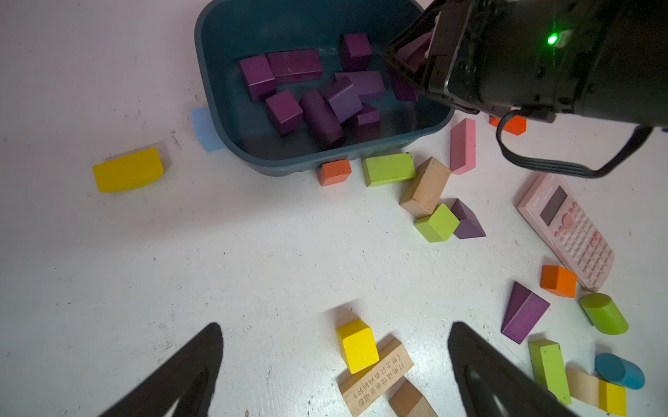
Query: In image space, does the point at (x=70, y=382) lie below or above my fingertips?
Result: Below.
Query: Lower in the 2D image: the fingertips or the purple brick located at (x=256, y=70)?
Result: The fingertips.
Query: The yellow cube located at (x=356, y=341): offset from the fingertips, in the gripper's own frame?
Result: Right: 1.9cm, then down: 11.2cm, then forward: 7.5cm.
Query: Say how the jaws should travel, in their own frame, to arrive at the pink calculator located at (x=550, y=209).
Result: Right: 28.4cm, then down: 5.5cm, then forward: 20.9cm.
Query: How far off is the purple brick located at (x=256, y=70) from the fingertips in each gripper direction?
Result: Left: 8.1cm, then up: 9.6cm, then forward: 21.1cm.
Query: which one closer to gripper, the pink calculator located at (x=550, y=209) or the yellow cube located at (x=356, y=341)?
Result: The yellow cube.
